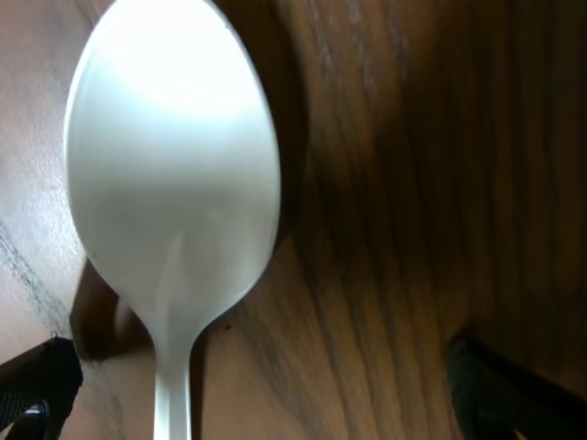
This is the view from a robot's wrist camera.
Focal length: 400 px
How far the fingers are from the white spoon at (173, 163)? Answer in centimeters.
5.1 centimeters
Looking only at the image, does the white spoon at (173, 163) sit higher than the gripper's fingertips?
yes
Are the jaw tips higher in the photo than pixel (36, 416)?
yes
